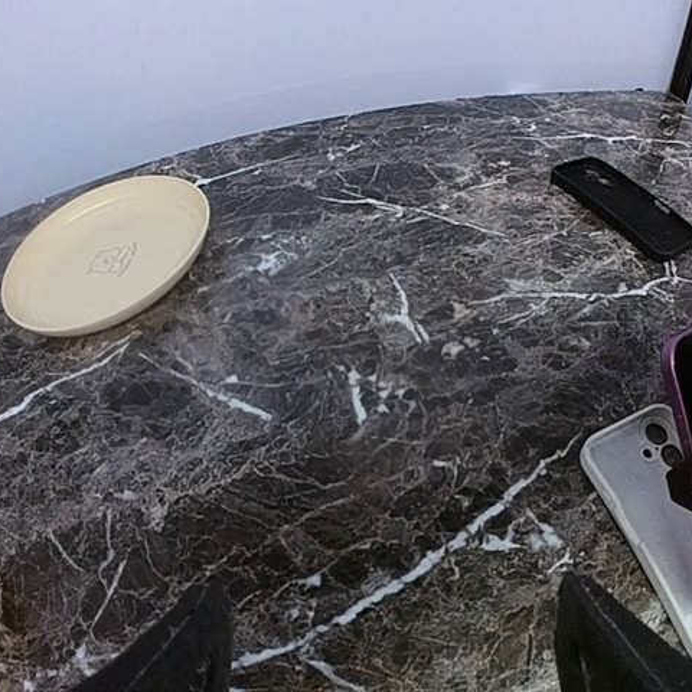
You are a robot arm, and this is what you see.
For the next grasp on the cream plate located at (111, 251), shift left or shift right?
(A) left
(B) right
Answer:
A
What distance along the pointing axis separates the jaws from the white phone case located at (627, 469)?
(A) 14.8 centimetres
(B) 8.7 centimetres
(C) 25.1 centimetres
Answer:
A
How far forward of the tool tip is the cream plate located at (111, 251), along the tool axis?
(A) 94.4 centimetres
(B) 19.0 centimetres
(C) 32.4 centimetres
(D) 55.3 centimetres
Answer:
C
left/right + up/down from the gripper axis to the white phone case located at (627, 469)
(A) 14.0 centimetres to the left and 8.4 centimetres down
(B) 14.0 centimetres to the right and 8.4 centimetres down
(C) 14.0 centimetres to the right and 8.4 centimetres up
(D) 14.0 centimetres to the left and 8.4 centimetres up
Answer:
B
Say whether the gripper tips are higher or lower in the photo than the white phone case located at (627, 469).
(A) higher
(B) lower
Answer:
B
